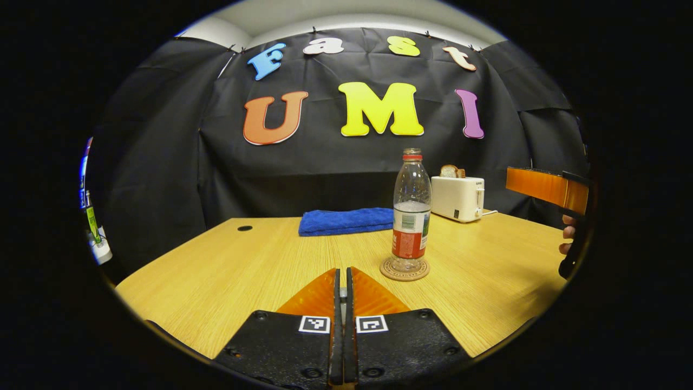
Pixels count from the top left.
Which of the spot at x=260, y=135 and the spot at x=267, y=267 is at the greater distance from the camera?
the spot at x=260, y=135

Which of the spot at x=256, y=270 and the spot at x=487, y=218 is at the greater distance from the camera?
the spot at x=487, y=218

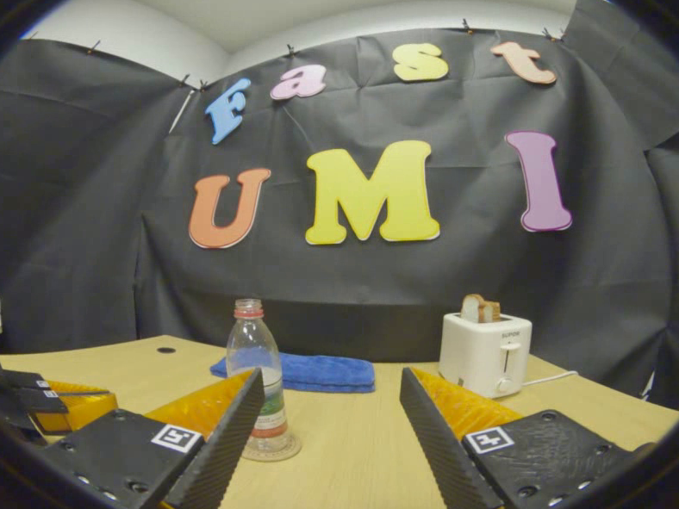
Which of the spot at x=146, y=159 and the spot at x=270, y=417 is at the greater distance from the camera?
the spot at x=146, y=159

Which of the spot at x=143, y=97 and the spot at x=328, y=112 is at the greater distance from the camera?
the spot at x=143, y=97

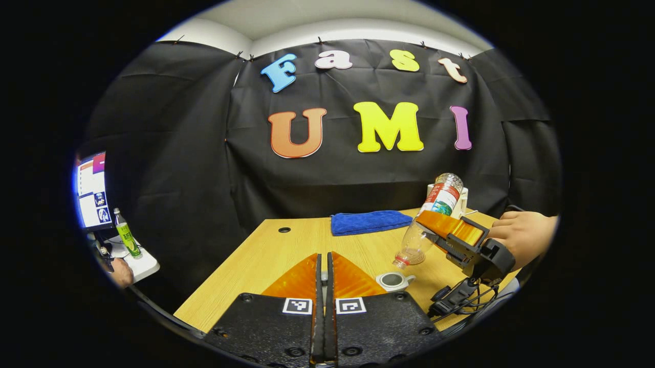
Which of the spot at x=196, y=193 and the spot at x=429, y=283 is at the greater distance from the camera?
the spot at x=196, y=193

